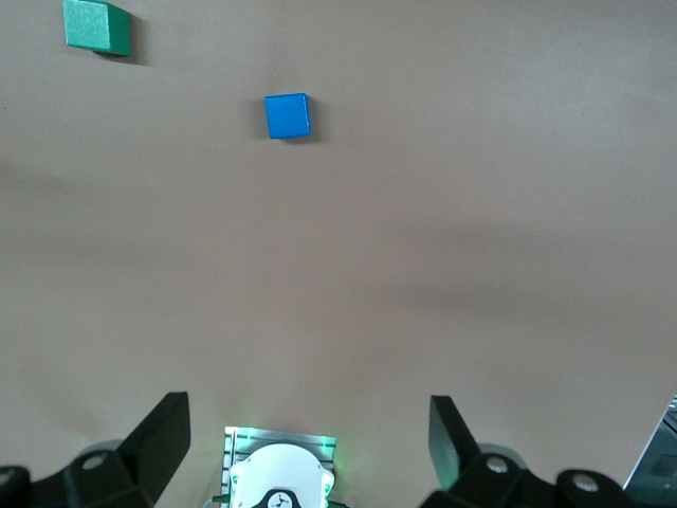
Prompt: Hey, how wide's the blue block @ (288, 113)? Answer in inches. No need to be exact. Leave out the unit.
Response: 2

Prompt: The blue block @ (288, 113) is how far from the camera? Answer in inches. No need to be exact. Leave out the unit.
Response: 19

